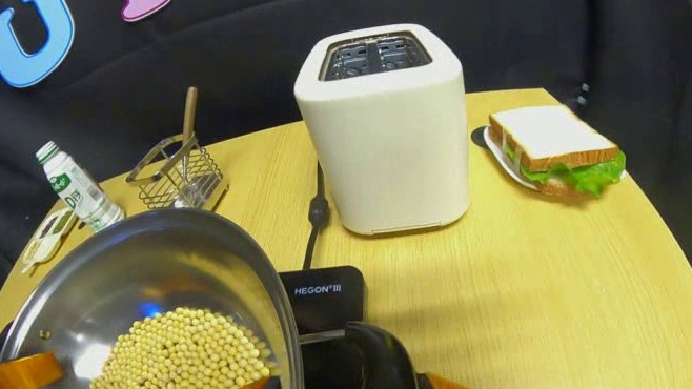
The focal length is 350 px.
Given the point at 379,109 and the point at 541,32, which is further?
the point at 541,32

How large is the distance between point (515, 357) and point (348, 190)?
19.7 centimetres

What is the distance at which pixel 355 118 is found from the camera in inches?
8.68

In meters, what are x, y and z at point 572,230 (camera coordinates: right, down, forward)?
(0.209, 0.031, 0.258)

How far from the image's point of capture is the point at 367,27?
22.69 inches

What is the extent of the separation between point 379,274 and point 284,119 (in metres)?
0.531

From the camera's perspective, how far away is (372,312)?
251 millimetres

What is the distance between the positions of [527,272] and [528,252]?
0.076 ft

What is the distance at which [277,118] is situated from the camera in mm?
706

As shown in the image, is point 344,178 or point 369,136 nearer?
point 369,136

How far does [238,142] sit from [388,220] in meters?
0.384

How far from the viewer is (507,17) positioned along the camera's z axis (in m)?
0.546

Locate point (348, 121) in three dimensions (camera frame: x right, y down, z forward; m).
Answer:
(0.002, -0.056, 0.223)

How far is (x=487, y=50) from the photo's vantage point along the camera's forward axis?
60.8cm

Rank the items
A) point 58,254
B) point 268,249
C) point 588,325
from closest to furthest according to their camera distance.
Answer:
point 588,325
point 268,249
point 58,254

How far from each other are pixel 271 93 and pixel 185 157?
1.084ft

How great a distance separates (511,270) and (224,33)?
0.653 meters

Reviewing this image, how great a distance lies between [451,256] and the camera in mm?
276

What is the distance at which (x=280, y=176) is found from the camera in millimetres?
450

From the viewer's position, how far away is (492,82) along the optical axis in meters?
0.660

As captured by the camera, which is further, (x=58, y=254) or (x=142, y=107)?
(x=142, y=107)

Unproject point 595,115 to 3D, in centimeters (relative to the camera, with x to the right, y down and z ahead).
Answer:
(61.4, -24.8, 64.5)

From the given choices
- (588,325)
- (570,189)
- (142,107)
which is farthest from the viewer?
(142,107)
